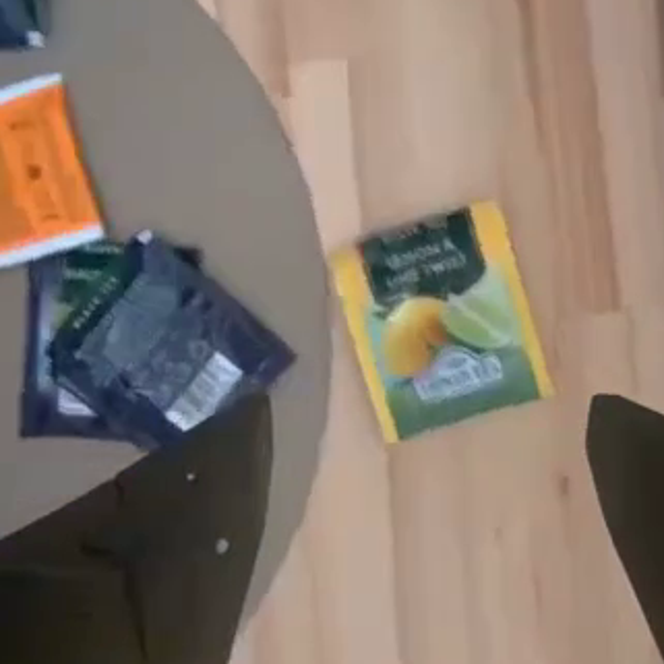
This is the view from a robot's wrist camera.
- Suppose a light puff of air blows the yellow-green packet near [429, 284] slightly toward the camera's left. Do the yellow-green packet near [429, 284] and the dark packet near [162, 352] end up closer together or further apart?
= closer together
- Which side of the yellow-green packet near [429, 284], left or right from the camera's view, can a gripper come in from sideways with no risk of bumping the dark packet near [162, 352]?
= right
